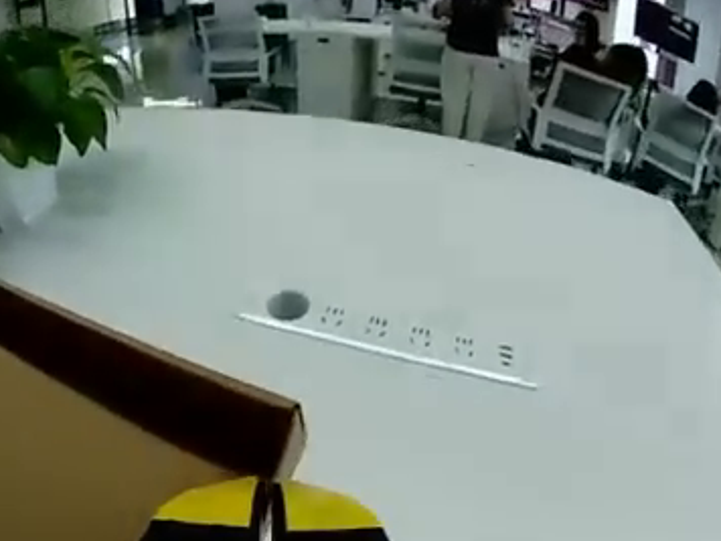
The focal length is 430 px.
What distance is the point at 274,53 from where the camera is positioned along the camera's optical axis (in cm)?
291.6

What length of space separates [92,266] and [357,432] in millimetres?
355

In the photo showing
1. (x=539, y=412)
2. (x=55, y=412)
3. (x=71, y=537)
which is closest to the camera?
(x=71, y=537)

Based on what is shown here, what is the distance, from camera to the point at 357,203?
1.941 feet

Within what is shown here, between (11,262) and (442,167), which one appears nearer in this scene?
(11,262)

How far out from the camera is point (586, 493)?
27.5 centimetres

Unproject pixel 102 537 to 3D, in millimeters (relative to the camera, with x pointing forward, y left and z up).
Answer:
(126, 99, -111)

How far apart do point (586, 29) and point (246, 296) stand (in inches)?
130.94

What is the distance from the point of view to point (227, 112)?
91.8 cm

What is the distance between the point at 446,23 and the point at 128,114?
2099 millimetres

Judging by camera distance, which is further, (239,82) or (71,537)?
(239,82)

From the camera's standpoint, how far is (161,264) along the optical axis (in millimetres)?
441

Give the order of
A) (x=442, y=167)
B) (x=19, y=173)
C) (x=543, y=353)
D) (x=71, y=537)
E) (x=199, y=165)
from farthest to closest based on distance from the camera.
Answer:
(x=442, y=167)
(x=199, y=165)
(x=19, y=173)
(x=543, y=353)
(x=71, y=537)

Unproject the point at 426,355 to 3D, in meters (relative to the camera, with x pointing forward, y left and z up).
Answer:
(0.379, -0.061, -0.075)

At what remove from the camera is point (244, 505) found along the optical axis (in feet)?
0.28

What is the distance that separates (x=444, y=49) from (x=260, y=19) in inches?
51.26

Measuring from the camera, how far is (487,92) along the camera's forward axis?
2432 millimetres

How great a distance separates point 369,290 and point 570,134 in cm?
224.0

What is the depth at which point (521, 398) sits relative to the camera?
34.8cm

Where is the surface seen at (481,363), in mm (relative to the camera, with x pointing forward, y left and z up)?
(377, -113, -83)

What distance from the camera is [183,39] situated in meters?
4.21

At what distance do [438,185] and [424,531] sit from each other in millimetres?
525

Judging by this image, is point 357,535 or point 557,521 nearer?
point 357,535
